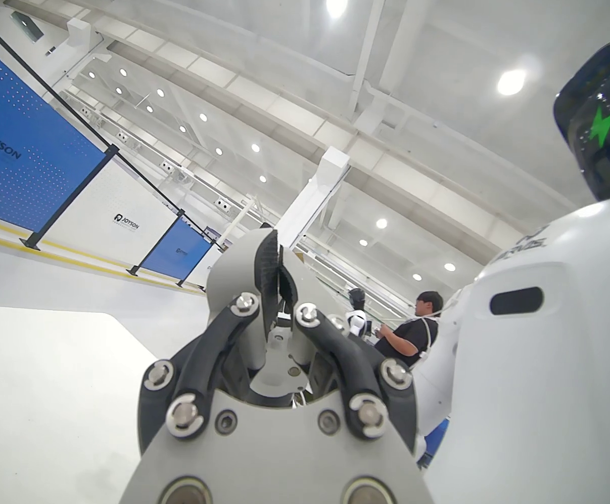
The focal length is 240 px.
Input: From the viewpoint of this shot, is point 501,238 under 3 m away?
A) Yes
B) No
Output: B
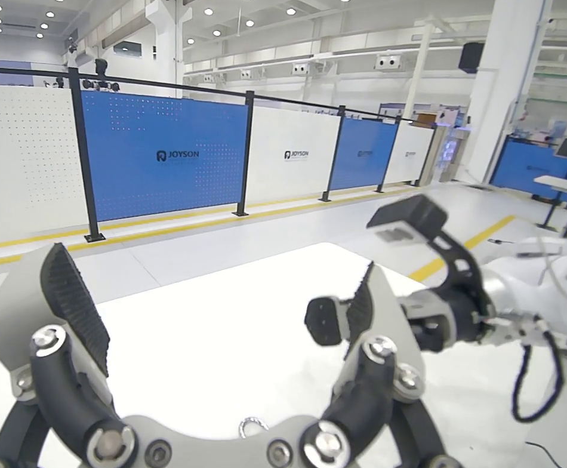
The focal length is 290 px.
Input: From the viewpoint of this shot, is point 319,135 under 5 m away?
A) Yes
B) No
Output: A
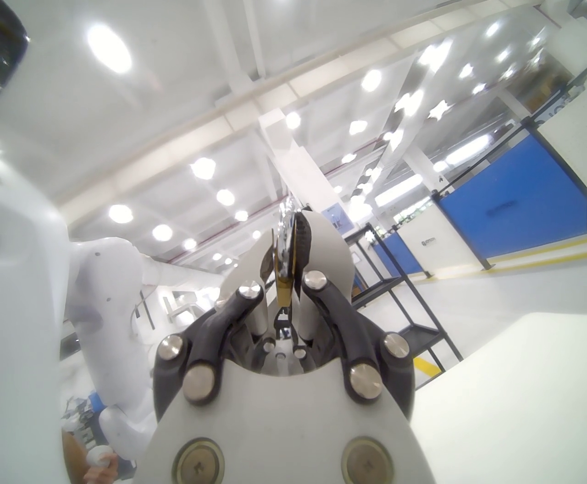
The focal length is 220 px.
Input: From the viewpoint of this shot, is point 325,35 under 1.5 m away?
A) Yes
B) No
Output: B
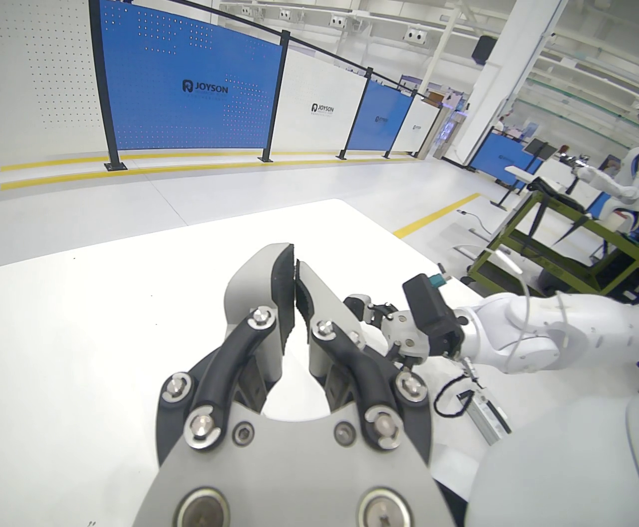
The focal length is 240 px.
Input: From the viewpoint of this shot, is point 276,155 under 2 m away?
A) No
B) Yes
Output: A
